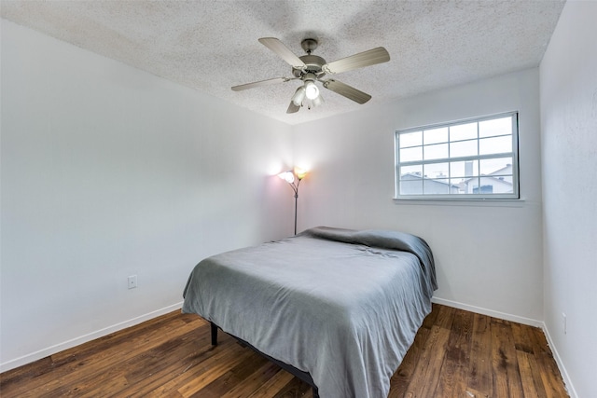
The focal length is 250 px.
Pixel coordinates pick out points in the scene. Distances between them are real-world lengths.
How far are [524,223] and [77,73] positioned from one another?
4.18 m

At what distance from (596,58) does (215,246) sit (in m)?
3.34

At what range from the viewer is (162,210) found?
263cm

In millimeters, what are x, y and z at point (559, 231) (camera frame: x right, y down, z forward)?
(1857, 233, 1784)

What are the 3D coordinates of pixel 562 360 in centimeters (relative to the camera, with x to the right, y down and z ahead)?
(178, 109, 169)

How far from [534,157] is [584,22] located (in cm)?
134

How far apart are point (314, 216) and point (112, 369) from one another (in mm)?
2859

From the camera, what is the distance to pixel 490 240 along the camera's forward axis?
8.30 ft

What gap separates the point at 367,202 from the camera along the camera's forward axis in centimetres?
337

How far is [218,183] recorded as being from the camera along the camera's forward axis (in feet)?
10.3

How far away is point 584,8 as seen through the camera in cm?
129

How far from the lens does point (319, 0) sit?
1542 millimetres

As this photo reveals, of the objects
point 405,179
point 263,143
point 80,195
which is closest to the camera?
point 80,195

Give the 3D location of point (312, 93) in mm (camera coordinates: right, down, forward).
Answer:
(111, -807, 1917)

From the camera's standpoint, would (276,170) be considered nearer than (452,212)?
No

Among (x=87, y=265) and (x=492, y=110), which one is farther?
(x=492, y=110)

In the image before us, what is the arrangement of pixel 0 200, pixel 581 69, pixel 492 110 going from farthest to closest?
1. pixel 492 110
2. pixel 0 200
3. pixel 581 69

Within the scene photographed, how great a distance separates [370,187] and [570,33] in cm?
213

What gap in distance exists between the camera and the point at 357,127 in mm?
3479

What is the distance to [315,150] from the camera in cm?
393

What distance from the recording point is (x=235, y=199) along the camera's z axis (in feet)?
11.0

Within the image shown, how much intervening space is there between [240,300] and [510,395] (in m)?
1.77
